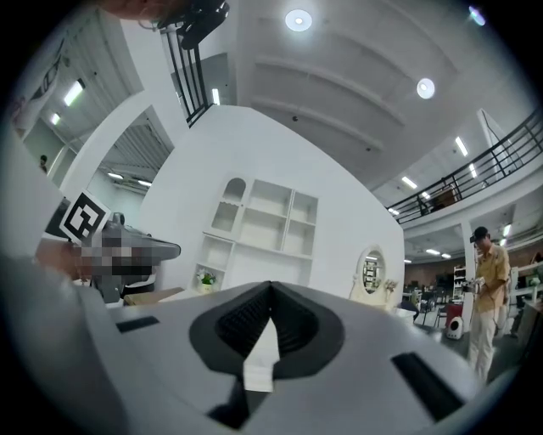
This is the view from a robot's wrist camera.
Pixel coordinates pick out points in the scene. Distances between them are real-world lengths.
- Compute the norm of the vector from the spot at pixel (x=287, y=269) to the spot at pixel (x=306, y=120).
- The estimated distance from the spot at pixel (x=306, y=120) to the spot at pixel (x=287, y=269) is 5.078 metres.
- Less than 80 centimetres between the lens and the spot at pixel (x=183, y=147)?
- no
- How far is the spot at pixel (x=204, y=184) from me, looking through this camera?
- From the viewpoint of this photo, the spot at pixel (x=204, y=184) is 1.358 metres away.
